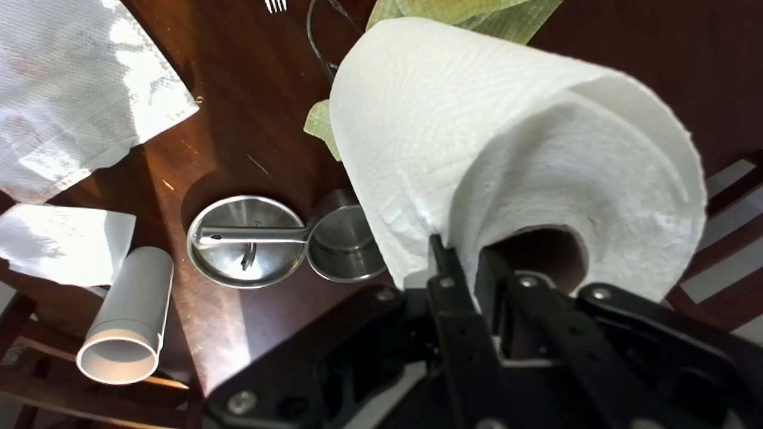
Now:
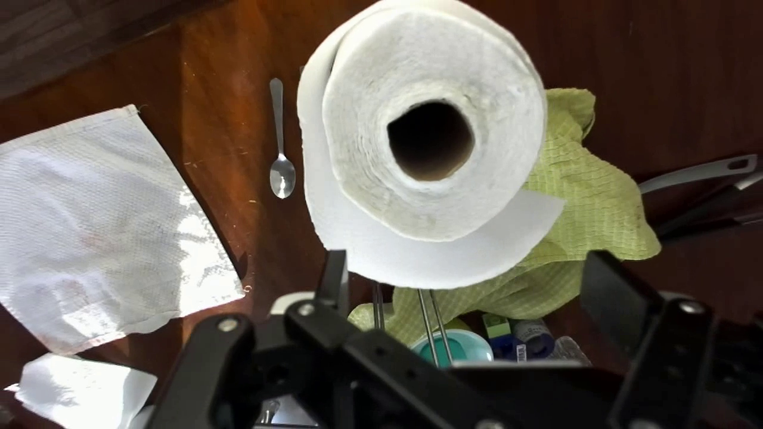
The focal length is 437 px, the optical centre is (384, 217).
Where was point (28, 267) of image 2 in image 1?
out of view
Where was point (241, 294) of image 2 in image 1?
[195, 107]
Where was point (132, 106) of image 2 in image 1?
out of view
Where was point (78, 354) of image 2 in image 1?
[49, 201]
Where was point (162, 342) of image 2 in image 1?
[130, 175]
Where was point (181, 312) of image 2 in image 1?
[139, 137]
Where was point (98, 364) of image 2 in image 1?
[72, 209]
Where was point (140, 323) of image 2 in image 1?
[101, 157]
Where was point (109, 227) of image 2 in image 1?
[37, 46]
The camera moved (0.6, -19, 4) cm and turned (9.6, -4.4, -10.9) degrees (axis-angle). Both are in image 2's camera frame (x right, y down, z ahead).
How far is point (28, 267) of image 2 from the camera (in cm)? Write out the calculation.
Match in image 1: out of view, so can't triangulate
Depth by eye ≈ 54.2 cm
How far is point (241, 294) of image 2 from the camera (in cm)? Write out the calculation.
Match in image 1: (195, 107)
Lens distortion: small
With the camera's turn undone = (195, 107) rotated by (-9.6, 4.4, 10.9) degrees = (255, 156)
Disparity in y = 156 - 294 = -138 px
Pixels from centre = 156 - 217 = -61 px
Depth = (focal length * move down - pixels from centre * move ahead) / disparity = (437 * (-19) - (-61) * 4) / (-138) = (-8303 - (-244)) / (-138) = -8059 / (-138) = 58.4 cm
